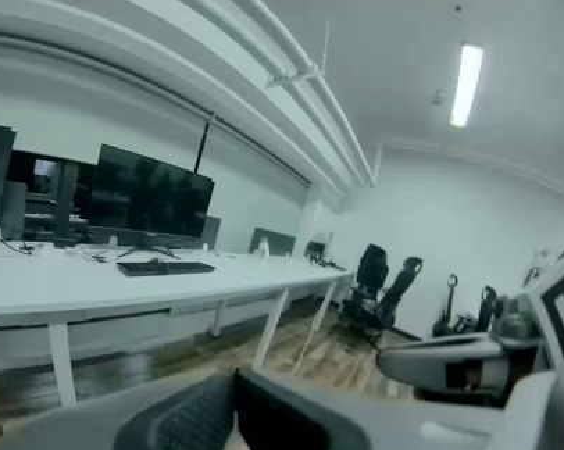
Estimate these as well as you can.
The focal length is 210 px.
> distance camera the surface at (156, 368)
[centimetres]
94.3 cm
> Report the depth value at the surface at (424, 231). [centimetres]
299.2 cm
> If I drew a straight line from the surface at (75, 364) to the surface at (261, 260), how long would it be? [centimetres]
151.7 cm
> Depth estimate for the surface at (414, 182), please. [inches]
126.2 in
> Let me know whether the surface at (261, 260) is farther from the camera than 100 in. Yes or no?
no
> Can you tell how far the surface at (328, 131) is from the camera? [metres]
2.010 m
